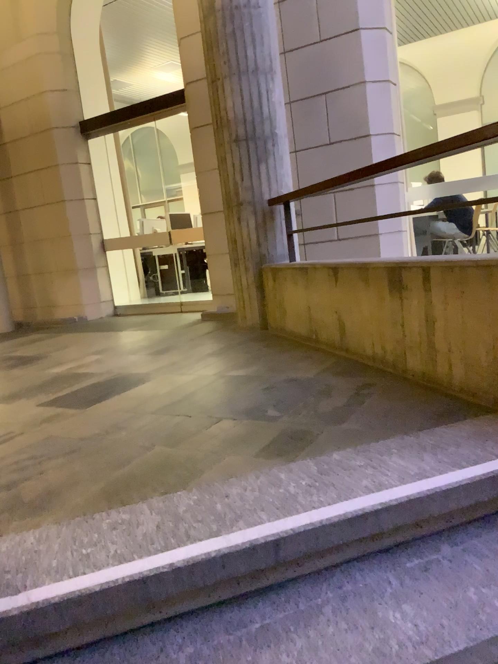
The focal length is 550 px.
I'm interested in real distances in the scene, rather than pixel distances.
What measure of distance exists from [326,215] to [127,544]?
357 centimetres

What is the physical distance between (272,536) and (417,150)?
5.16 ft

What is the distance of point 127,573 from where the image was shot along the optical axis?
3.91ft

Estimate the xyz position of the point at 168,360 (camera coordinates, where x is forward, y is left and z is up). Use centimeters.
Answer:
(338, 48, -22)

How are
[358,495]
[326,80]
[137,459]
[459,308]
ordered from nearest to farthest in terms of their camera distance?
[358,495], [137,459], [459,308], [326,80]

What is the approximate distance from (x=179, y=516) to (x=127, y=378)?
171 cm

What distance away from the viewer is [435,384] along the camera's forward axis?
2.23 meters

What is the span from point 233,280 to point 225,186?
27.8 inches

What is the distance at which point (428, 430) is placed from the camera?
1794mm

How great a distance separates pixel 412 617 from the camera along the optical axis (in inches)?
46.0

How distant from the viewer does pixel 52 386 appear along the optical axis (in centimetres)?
308

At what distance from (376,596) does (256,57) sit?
3.53 meters

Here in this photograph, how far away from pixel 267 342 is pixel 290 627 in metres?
2.46

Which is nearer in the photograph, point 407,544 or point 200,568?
point 200,568

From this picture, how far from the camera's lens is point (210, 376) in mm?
2871

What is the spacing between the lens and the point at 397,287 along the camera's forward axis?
2.40 metres

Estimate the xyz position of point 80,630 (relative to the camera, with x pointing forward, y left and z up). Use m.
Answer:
(1.20, 0.36, -0.67)

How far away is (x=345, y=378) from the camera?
2529 mm

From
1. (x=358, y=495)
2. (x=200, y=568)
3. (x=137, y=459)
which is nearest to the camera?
(x=200, y=568)

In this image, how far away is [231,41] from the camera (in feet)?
12.5

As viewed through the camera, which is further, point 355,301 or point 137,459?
point 355,301

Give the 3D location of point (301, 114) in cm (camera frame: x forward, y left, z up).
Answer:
(457, -44, 174)
